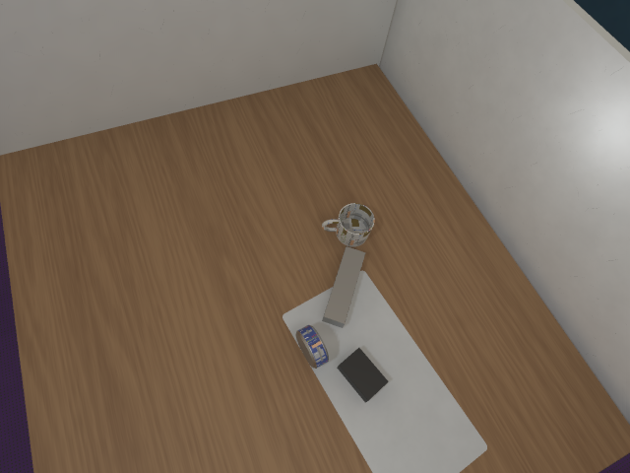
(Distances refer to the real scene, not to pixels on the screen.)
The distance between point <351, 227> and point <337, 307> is 229 mm.
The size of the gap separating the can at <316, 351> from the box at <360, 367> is 25 mm.
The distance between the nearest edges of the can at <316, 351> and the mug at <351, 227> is 234 mm.
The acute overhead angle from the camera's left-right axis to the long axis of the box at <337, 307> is 72°.
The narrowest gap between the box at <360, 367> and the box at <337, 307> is 57 mm.
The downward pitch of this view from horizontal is 62°.
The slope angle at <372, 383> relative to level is 0°.
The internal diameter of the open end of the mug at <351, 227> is 82 mm.
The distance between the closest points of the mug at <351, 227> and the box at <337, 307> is 18 mm.
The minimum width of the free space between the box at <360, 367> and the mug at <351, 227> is 251 mm.
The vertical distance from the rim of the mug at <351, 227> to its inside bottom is 65 mm.
